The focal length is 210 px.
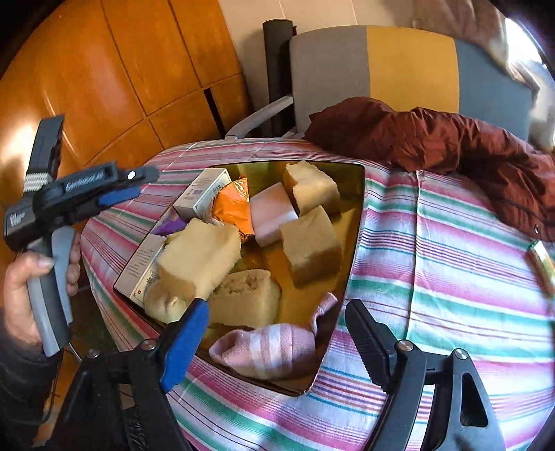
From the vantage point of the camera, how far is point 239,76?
108.2cm

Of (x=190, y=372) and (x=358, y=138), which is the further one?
(x=358, y=138)

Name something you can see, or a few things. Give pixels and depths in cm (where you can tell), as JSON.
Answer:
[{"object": "rust-brown jacket", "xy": [434, 138], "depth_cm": 23.8}, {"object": "gold tray", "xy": [314, 305]}, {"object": "pink sponge", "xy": [272, 211], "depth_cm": 27.2}, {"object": "beige sock", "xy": [163, 301], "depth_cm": 20.0}, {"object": "pink striped sock", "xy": [271, 350], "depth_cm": 13.8}, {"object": "striped cloth", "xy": [434, 249], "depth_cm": 21.0}]

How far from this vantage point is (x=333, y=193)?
25.1 centimetres

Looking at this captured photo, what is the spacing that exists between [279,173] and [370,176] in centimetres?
15.3

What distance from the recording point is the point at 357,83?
25.39 inches

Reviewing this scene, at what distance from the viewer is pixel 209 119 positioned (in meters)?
1.053

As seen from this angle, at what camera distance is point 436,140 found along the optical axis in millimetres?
239

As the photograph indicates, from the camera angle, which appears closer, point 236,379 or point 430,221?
point 236,379

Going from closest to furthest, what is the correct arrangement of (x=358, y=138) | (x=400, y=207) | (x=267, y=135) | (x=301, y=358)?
(x=301, y=358) < (x=400, y=207) < (x=358, y=138) < (x=267, y=135)

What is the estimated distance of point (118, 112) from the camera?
609 mm

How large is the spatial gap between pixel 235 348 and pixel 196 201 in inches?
8.83

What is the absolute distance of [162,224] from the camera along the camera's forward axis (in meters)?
0.295

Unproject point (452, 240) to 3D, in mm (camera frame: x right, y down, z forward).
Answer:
(232, -4, 211)

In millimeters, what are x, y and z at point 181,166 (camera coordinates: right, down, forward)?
(-274, -223, 549)

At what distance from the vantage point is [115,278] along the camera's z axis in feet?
1.041

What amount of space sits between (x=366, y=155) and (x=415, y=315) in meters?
0.274

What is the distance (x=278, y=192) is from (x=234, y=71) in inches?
51.45
